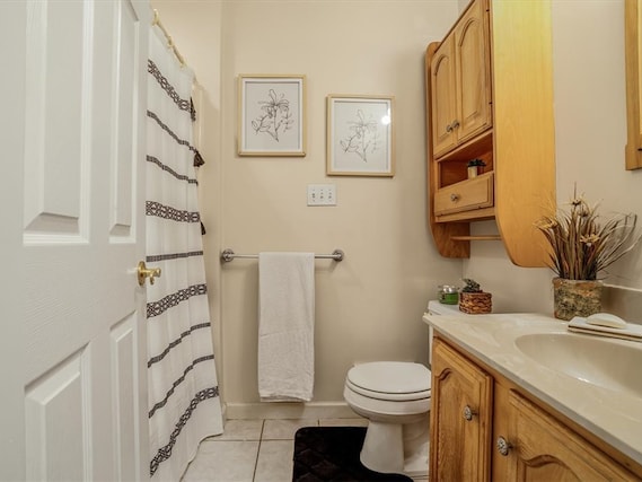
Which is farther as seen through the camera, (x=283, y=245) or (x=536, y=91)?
(x=283, y=245)

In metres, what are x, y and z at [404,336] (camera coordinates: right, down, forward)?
(0.46, 0.54, 1.79)

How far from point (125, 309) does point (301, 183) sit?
1.20 meters

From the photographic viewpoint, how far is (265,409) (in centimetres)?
171

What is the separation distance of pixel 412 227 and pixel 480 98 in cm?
74

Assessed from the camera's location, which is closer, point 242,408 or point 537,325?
point 537,325

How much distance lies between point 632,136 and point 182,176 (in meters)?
1.55

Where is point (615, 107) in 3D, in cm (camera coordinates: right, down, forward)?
(88, -40, 99)

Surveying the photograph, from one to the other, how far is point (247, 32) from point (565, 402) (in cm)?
203

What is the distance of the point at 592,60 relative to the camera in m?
1.06

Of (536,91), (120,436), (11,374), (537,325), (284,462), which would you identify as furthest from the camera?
(284,462)

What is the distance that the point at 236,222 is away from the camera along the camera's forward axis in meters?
1.72

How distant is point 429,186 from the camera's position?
1.75 m

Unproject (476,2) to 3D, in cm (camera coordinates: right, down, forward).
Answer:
(60, -93, 126)

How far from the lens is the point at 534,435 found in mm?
568

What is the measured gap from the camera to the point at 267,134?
1.73 meters

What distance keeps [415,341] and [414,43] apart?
168cm

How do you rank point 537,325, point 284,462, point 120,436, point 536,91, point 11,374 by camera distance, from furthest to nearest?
point 284,462
point 536,91
point 537,325
point 120,436
point 11,374

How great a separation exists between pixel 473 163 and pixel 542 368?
3.29 feet

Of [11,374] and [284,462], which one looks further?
[284,462]

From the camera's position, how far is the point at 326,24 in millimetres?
1770

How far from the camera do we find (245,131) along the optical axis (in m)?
1.72

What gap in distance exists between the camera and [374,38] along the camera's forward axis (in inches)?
70.3
